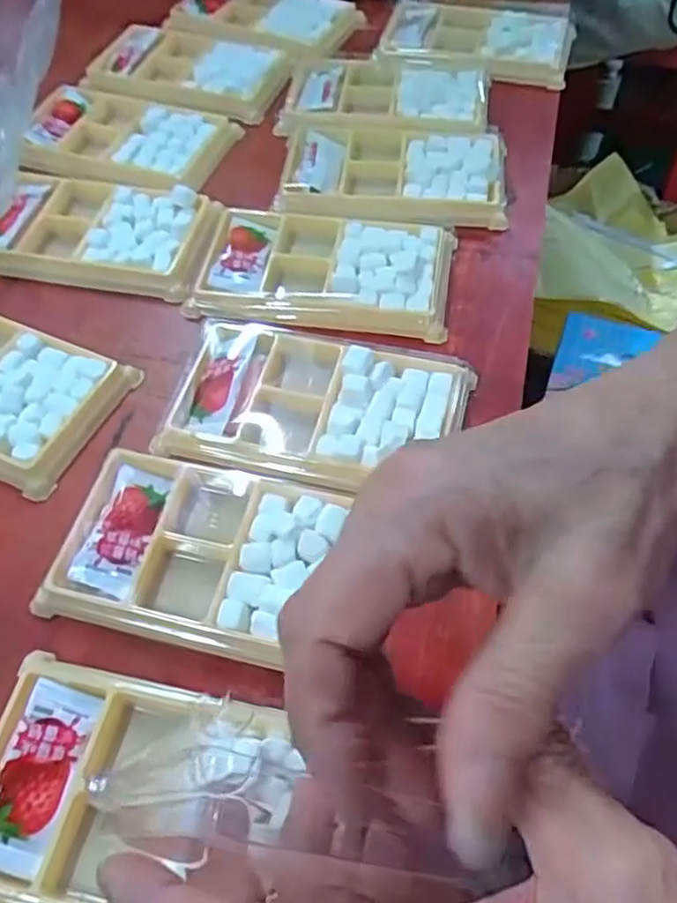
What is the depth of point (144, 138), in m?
0.425
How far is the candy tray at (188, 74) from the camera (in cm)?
47.7
